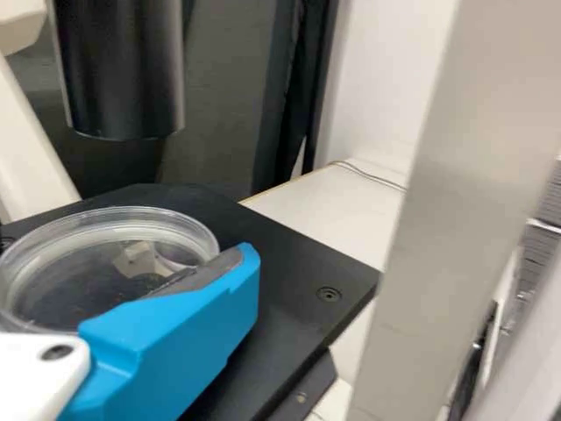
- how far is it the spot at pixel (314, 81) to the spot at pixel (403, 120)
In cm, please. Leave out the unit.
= 20.4
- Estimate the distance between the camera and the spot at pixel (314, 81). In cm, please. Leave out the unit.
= 82.0
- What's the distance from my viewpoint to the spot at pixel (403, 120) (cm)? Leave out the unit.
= 74.4
